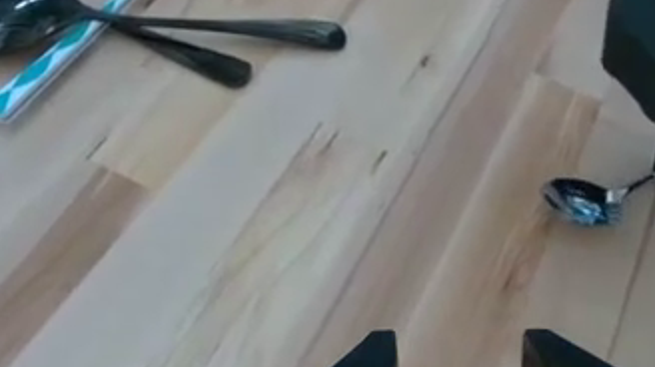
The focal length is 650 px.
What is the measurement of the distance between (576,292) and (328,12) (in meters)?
0.21

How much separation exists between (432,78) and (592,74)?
0.325 feet

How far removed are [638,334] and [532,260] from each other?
5.9cm

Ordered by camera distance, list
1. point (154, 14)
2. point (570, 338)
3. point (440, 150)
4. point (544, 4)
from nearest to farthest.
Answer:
1. point (570, 338)
2. point (440, 150)
3. point (154, 14)
4. point (544, 4)

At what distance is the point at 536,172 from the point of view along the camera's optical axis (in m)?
0.33

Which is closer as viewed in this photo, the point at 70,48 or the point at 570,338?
the point at 570,338

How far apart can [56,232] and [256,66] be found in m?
0.14

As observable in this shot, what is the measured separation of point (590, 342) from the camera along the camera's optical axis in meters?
0.28

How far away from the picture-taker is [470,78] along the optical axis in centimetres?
36.9

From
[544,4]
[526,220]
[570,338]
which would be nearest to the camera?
[570,338]

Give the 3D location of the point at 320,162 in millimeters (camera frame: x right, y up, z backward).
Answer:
(-2, 10, -328)

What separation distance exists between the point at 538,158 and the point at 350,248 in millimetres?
117

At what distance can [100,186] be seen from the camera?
1.027 ft

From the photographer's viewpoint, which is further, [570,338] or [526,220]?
[526,220]

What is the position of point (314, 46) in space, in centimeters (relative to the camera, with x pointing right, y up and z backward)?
(-0.6, 7.6, -37.6)

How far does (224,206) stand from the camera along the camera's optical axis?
0.31 m

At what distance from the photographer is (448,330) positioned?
0.28 meters

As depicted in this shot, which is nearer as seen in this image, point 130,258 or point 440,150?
point 130,258

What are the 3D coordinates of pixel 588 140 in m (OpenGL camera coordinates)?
(0.144, 0.024, -0.348)

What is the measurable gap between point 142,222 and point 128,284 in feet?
0.10

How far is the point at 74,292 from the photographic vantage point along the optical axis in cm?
28.1

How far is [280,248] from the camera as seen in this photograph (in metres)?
0.30

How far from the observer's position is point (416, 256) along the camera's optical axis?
0.30m
